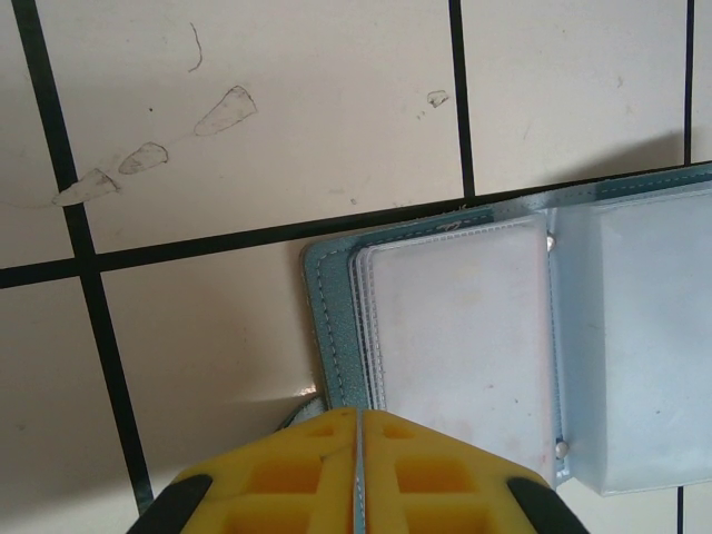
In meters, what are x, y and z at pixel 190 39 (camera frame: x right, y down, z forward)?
(-0.036, -0.051, 0.096)

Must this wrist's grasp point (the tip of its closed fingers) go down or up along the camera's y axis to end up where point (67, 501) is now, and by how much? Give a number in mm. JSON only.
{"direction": "down", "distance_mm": 18}

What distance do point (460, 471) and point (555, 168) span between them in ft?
0.353

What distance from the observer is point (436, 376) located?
0.400ft

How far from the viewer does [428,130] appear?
121 millimetres

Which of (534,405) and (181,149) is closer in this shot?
(181,149)

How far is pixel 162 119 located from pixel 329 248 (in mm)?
48

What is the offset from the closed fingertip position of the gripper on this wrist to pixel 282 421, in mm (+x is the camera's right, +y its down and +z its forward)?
(-20, 6, 22)

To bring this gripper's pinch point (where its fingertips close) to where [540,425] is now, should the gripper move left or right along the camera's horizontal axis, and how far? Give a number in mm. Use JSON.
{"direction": "right", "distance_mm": 57}

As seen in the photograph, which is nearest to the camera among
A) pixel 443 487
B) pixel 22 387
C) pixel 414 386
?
pixel 443 487

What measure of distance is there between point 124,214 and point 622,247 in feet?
0.433

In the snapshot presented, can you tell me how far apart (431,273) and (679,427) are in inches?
4.00

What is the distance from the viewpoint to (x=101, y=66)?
3.55 inches

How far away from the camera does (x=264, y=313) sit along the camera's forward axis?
0.110m

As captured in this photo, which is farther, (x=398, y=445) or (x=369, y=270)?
(x=369, y=270)

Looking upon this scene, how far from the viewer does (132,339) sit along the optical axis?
0.099m

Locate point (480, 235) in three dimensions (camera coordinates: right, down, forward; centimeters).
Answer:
(3.4, -0.9, 11.9)

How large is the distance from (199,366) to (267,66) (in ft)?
0.240

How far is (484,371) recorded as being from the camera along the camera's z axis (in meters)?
0.127

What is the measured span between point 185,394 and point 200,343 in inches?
0.51

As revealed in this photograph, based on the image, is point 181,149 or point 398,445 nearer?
point 398,445

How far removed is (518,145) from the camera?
0.133 metres

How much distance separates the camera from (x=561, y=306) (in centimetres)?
13.8

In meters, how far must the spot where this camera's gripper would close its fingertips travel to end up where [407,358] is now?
0.030

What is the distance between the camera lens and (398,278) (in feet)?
0.374

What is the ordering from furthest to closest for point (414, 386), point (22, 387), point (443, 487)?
point (414, 386), point (22, 387), point (443, 487)

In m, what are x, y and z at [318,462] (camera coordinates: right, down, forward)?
(-0.006, 0.030, 0.069)
